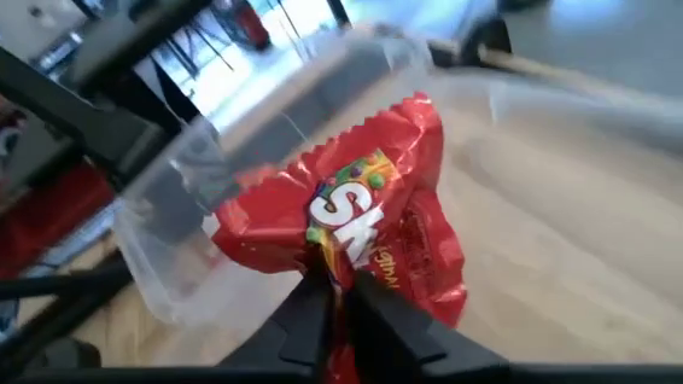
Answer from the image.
Relative to where the gripper currently aims, the red candy packet near 360,224 lies 0.4 cm right and 1.9 cm up.
